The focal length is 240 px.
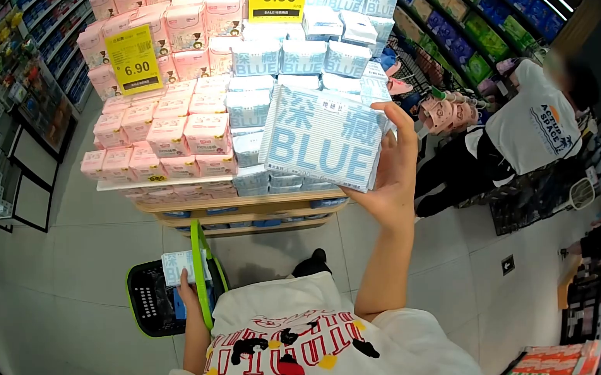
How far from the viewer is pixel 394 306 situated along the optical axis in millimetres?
353

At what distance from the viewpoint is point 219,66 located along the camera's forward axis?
0.569m

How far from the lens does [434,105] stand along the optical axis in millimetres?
1004

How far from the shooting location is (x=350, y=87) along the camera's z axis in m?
0.600

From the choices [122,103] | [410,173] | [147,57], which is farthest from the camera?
[122,103]

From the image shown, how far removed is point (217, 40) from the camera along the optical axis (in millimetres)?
521

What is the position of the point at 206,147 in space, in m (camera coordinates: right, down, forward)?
(-0.222, -0.095, 0.531)

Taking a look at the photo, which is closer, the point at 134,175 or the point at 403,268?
the point at 403,268

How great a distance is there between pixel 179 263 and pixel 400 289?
540 mm

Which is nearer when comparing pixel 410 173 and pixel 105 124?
pixel 410 173

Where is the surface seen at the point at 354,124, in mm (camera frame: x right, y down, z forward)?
(53, -62, 222)

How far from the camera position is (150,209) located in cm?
83.0

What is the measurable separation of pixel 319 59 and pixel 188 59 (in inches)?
13.51

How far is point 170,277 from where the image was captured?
532 mm

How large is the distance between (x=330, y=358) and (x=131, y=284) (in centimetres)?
113.1

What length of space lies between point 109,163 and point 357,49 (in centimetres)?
76.9

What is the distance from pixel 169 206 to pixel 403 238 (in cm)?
87.0

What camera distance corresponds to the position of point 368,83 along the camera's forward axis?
0.662 meters

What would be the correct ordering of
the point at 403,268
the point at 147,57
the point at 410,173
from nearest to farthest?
the point at 410,173 → the point at 403,268 → the point at 147,57

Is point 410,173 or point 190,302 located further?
point 190,302

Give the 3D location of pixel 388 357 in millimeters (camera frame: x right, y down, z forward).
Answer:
(98, 190, 201)

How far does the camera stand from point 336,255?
146.1cm

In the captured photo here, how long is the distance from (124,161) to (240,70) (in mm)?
407
